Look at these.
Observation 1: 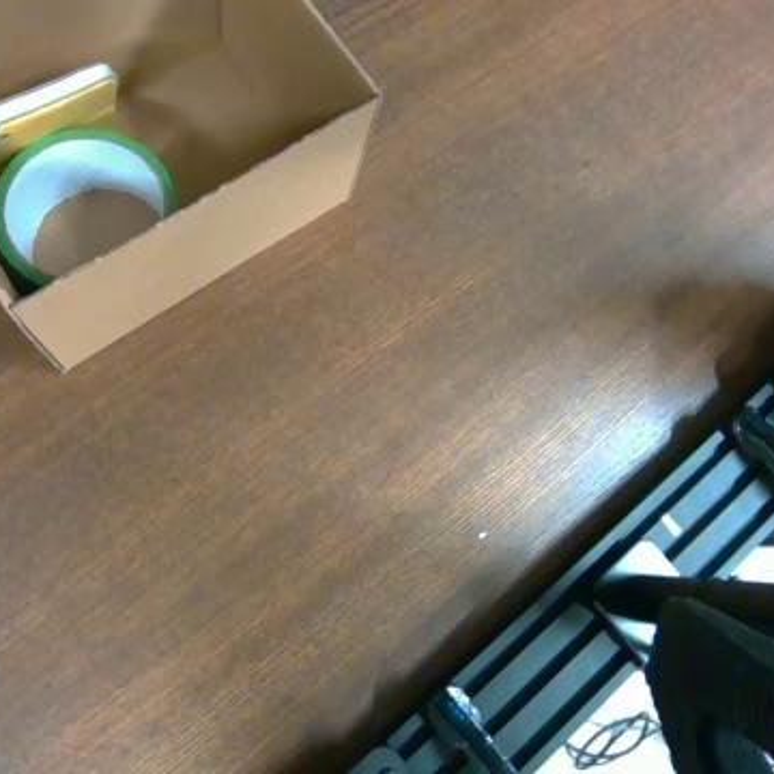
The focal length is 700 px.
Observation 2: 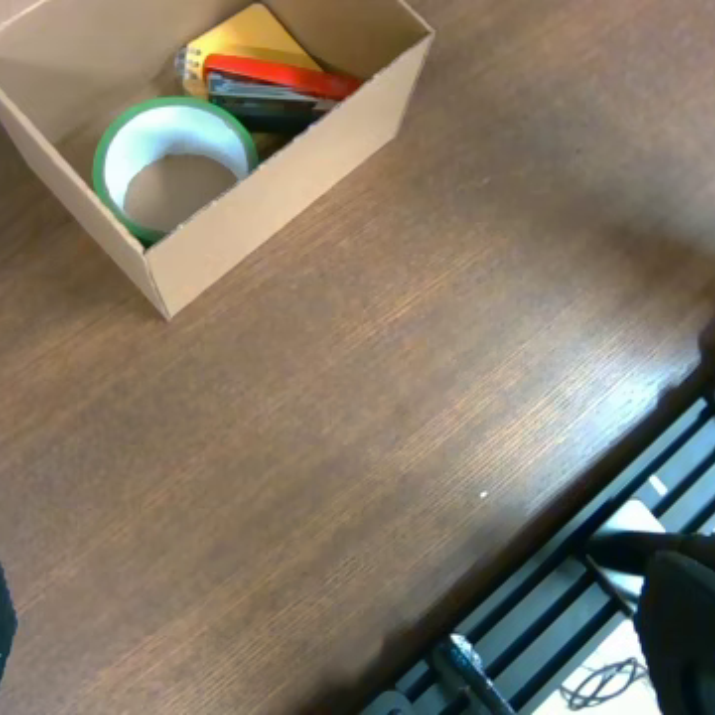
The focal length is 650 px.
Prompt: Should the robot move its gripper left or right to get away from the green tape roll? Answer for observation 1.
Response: right

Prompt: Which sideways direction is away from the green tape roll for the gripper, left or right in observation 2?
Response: right

